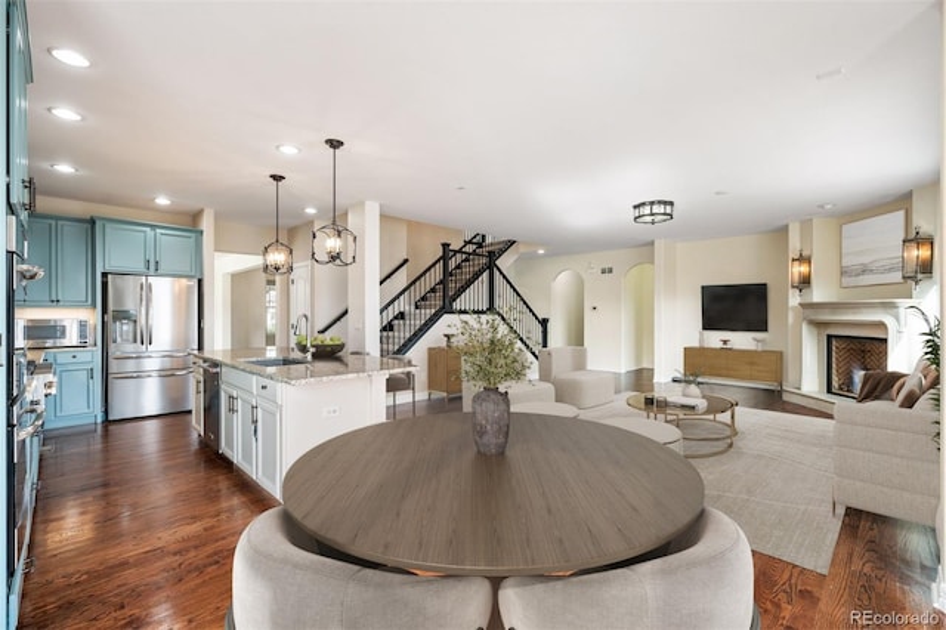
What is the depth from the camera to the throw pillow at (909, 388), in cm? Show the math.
Edges: (920, 374), (901, 408)
Real size across the view: about 24.6 cm
Apparent size = sqrt((920 - 901)^2 + (408 - 374)^2) = 39 px
Focal length: about 450 px
Distance = focal length * real size / apparent size = 450 * 24.6 / 39 = 283.8 cm
